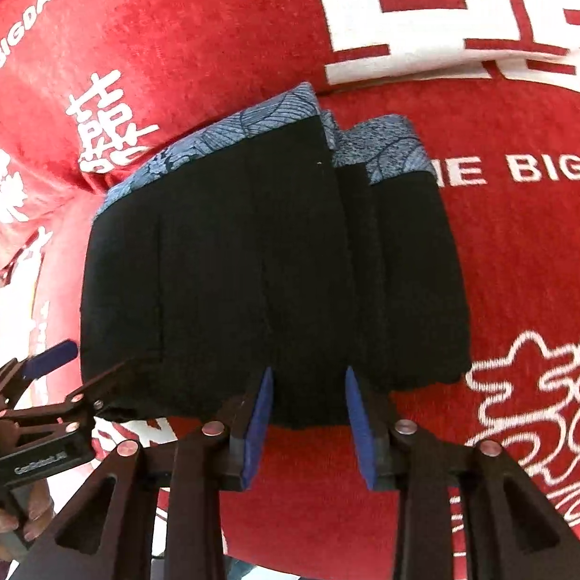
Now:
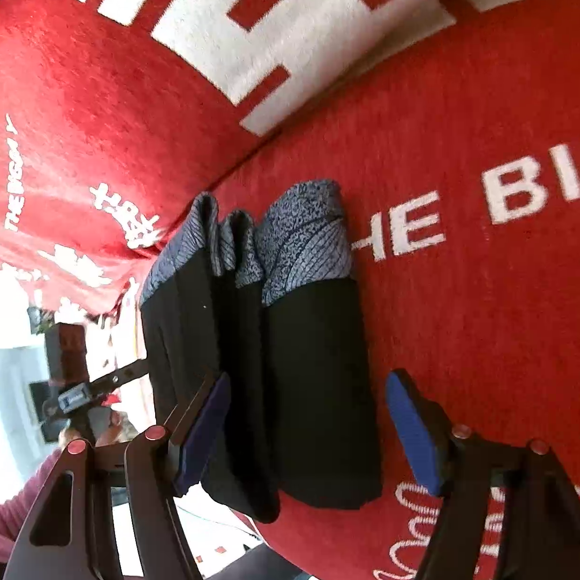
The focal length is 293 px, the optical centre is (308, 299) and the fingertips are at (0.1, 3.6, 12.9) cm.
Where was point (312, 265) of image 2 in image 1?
[421, 162]
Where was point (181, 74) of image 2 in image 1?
[310, 5]
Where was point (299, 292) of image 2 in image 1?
[417, 175]
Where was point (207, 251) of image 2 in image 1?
[319, 121]
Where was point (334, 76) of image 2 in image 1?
[410, 72]
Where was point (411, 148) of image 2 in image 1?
[460, 131]
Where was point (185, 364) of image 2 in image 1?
[253, 241]
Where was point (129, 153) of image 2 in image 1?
[191, 41]
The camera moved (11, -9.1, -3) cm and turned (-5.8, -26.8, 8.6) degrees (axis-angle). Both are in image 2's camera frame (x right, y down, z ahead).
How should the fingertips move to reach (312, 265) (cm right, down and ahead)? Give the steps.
In image 1: (421, 162)
Lens distortion: large, but it has little effect on this depth
With the camera's turn undone = (421, 162) rotated by (5.8, 26.8, -8.6) degrees = (610, 25)
Parallax in x = 610 - 312 = 298 px
Pixels from centre = 610 - 308 = 302 px
Depth = (focal length * move right - pixels from centre * move ahead) / parallax = (293 * 11 - 302 * (-3)) / 298 = (3223 - (-906)) / 298 = 4129 / 298 = 13.9 cm
Right of the camera = (x - centre x) * depth / focal length = (312 - 308) * 13.9 / 293 = 0.2 cm
Down from the camera = (y - centre y) * depth / focal length = (265 - 299) * 13.9 / 293 = -1.6 cm
Offset = (right, down, depth) - fingertips = (0.2, -1.6, 13.9) - (0.1, 3.6, 12.9) = (0.1, -5.2, 1.0) cm
Would the fingertips close on that exact spot? no
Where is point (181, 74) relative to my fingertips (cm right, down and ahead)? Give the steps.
In image 1: (310, 5)
Lens distortion: too large to triangulate
Depth ≈ 13.9 cm
Right of the camera ≈ -8.5 cm
Down from the camera ≈ -15.2 cm
Offset = (right, down, depth) - fingertips = (-8.5, -15.2, 13.9) - (0.1, 3.6, 12.9) = (-8.6, -18.8, 1.0) cm
Would the fingertips close on that exact spot? no
